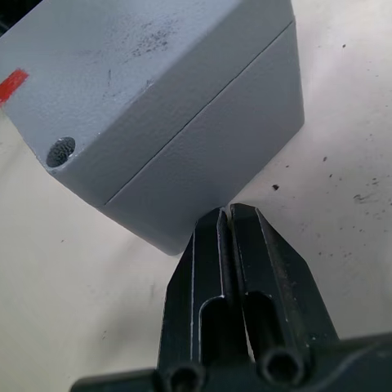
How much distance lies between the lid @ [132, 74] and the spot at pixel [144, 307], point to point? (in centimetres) 7.8
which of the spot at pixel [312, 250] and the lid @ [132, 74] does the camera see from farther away spot at pixel [312, 250]
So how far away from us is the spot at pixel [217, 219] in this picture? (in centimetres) 9.6
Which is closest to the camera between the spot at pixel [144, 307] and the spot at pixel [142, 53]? spot at pixel [142, 53]
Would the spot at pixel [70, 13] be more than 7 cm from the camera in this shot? Yes.
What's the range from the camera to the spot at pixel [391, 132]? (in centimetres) 10.5
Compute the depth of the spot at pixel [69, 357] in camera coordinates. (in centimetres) 11.2
